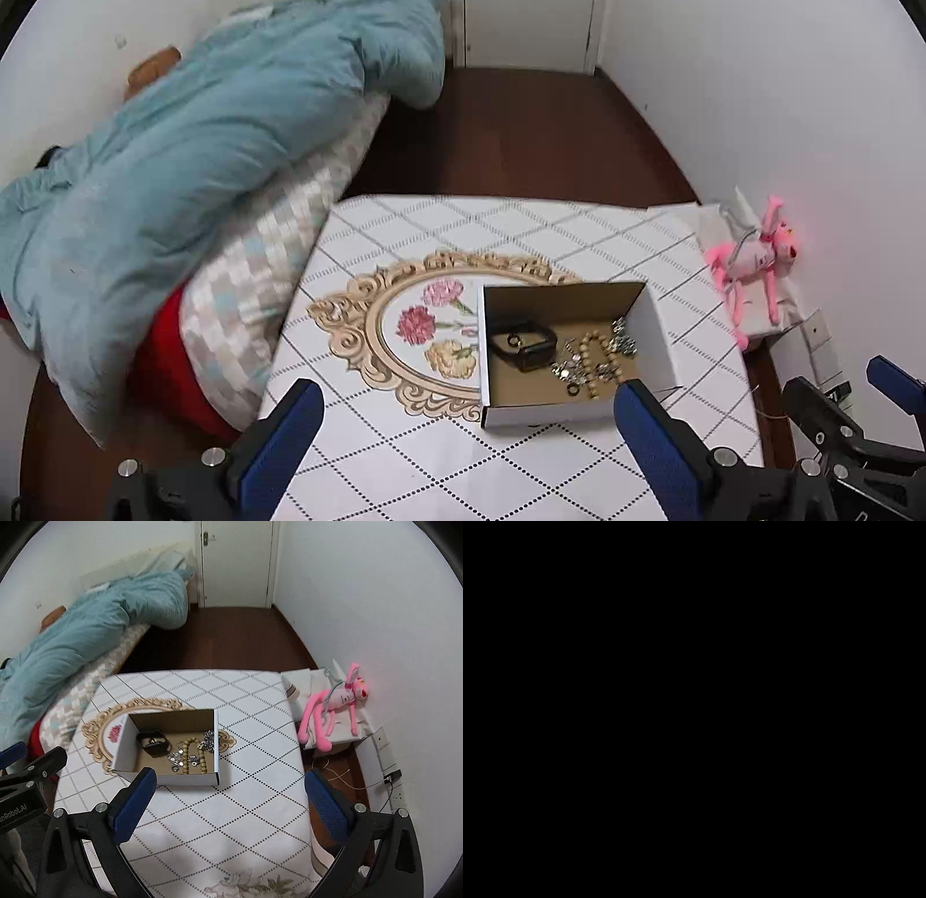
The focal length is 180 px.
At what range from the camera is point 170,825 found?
0.833 ft

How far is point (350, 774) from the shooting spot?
2.370ft

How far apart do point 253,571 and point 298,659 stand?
51.17 inches

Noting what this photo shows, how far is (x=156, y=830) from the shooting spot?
0.246 m

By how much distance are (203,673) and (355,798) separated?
2.857 feet

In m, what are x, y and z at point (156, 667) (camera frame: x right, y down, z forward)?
(-0.541, -0.368, 1.195)

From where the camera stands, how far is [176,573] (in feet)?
3.851

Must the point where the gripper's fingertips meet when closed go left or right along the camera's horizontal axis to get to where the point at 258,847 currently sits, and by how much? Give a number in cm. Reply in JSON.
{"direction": "right", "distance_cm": 4.5}

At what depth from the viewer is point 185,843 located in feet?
0.779

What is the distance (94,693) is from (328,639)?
47.21 inches

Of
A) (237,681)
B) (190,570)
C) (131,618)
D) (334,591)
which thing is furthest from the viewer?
(190,570)

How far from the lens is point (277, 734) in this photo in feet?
1.201

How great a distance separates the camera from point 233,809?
0.908ft

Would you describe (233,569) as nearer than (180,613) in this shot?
No

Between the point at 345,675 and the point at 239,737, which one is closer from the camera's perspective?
the point at 239,737

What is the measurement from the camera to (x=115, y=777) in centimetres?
29.7

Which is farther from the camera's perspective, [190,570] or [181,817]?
[190,570]

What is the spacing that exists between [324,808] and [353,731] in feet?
2.426

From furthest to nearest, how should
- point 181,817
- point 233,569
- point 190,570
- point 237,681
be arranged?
point 233,569 > point 190,570 > point 237,681 > point 181,817

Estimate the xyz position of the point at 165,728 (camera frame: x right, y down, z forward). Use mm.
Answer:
(-132, 23, 349)

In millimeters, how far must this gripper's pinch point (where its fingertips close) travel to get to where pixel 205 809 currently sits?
194

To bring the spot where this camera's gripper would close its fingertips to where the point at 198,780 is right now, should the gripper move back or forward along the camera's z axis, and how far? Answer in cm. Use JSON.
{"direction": "forward", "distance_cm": 14.4}

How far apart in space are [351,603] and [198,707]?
2.887 feet

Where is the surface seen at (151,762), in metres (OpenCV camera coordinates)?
(-0.157, 0.087, 0.322)

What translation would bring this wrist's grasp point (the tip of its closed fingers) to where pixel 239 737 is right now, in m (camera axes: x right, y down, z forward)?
(0.018, 0.004, 0.232)

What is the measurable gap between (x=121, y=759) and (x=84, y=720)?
0.248 meters

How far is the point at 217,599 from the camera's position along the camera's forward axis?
1.881m
